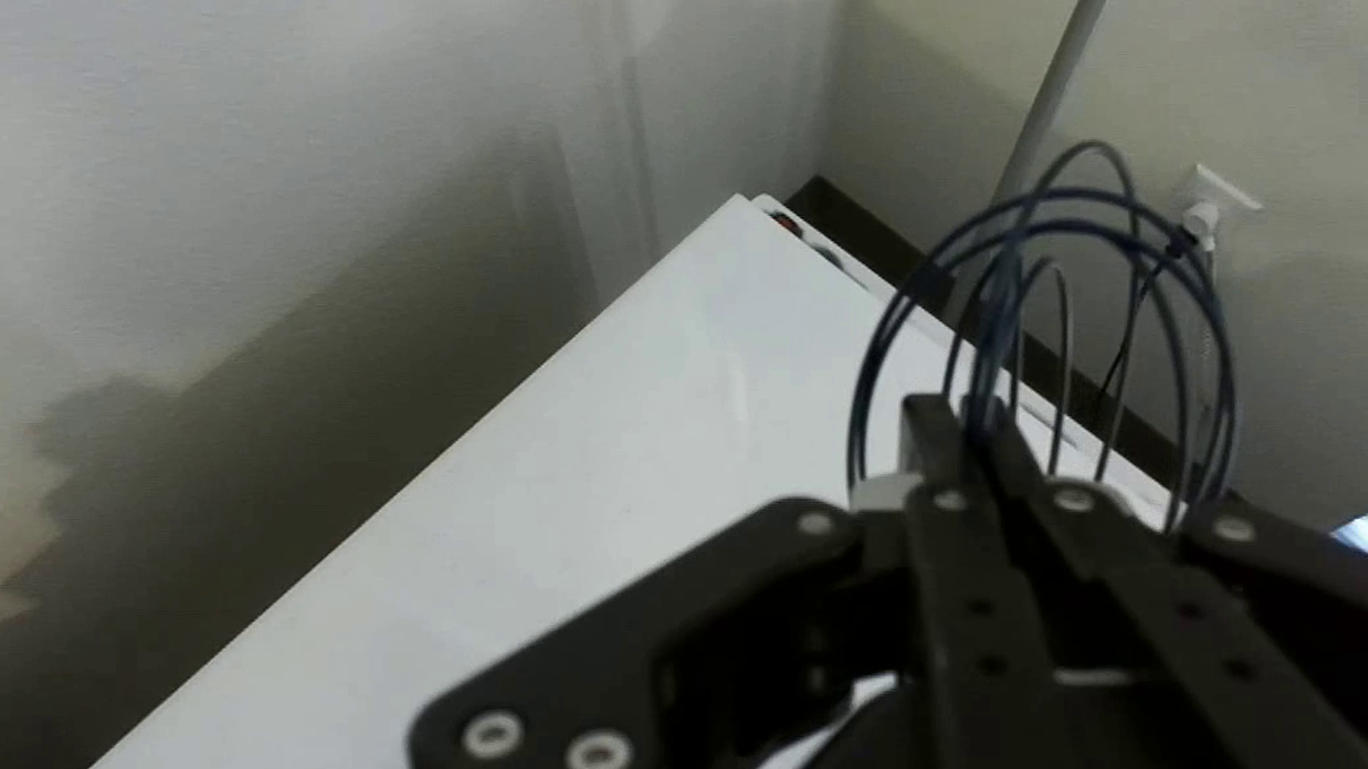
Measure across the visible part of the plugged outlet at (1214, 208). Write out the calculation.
Real size: about 6.8 cm
Endpoints: (1182, 180), (1238, 228)
Size in pixels = sqrt((1238 - 1182)^2 + (228 - 180)^2) = 74 px
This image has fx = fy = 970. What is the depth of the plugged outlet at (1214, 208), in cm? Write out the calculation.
Depth = focal length * real size / size in pixels = 970 * 6.8 / 74 = 89.1 cm
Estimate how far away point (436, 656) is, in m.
0.51
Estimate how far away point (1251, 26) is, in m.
0.76
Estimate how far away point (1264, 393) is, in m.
1.02
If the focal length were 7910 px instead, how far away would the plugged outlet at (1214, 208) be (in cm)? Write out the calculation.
Depth = focal length * real size / size in pixels = 7910 * 6.8 / 74 = 726.9 cm
